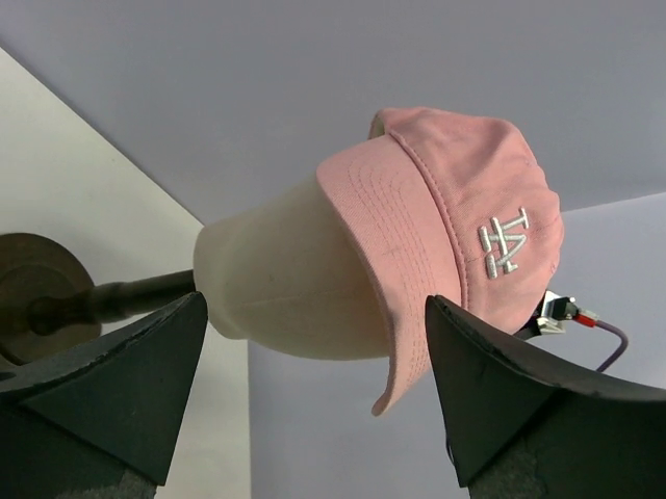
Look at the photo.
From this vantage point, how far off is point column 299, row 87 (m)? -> I'd say 0.498 m.
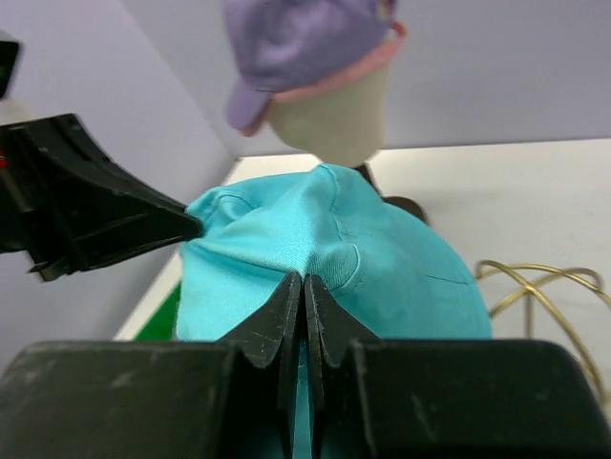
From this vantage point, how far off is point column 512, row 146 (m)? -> I'd say 0.712 m.
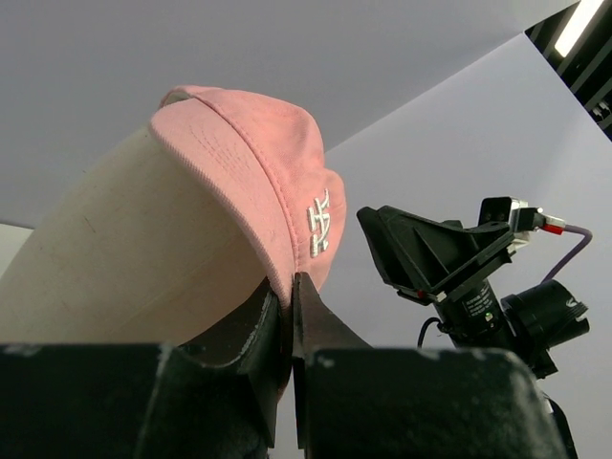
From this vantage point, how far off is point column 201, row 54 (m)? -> I'd say 0.455 m.
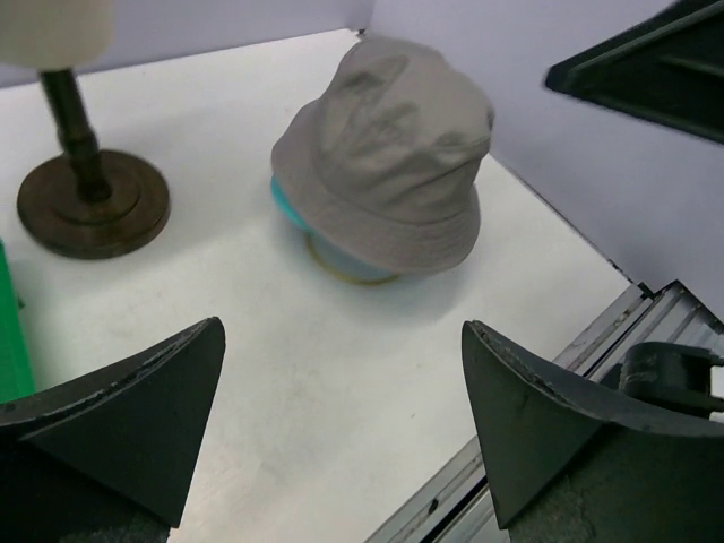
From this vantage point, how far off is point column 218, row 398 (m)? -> I'd say 0.427 m.
